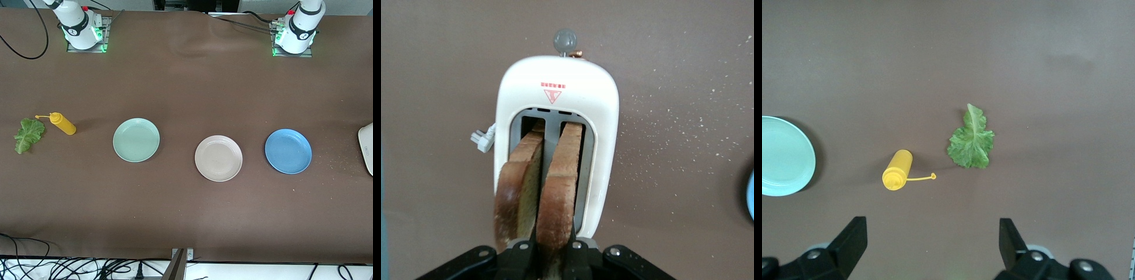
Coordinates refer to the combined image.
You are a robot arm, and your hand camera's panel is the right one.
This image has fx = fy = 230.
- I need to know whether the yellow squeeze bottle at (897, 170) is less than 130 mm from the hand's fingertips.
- nope
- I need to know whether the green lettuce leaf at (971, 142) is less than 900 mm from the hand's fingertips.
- yep
